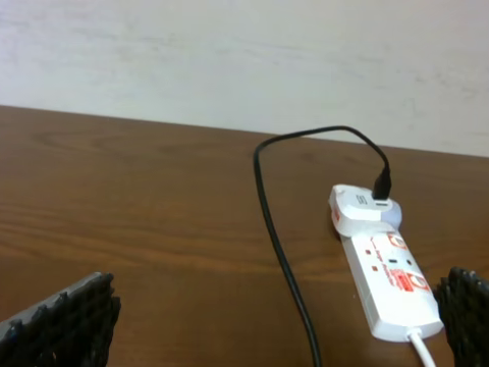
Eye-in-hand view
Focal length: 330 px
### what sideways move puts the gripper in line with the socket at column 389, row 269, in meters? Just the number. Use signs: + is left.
-0.115

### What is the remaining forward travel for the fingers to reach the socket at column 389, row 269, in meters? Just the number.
0.182

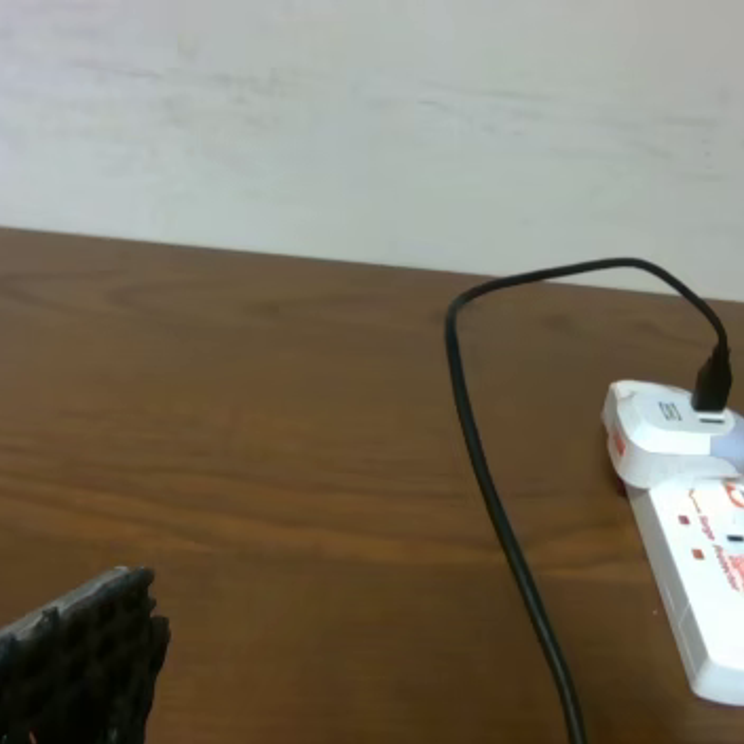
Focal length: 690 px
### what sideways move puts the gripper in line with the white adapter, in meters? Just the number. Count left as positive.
-0.099

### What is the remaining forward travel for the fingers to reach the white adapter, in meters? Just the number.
0.241

